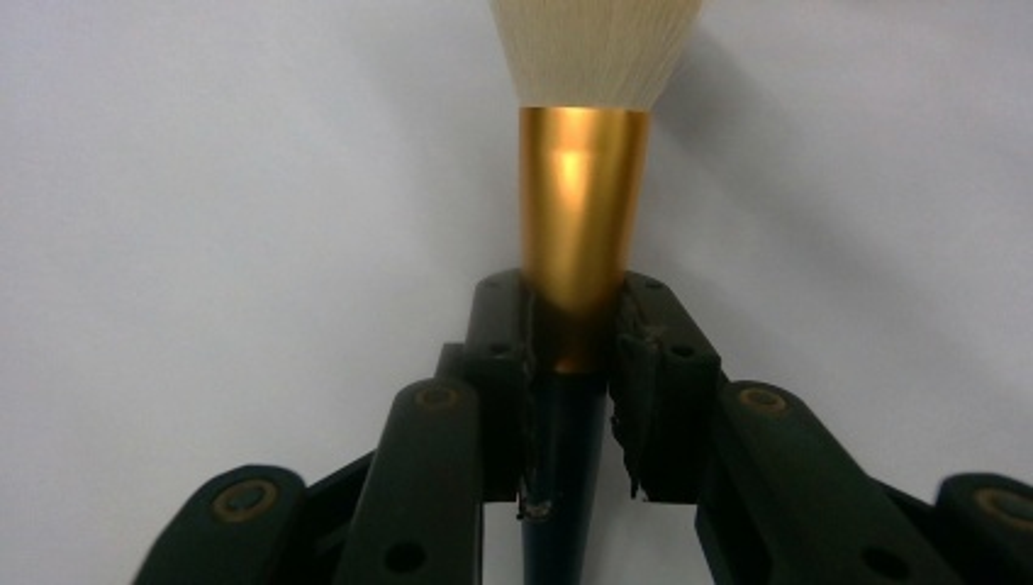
point-to-point distance the gold ferrule near (583, 142)–the makeup brush near (593, 49): 1.2 cm
the gold ferrule near (583, 142) physical width: 1.6 cm
longest extent of the gold ferrule near (583, 142): 4.0 cm
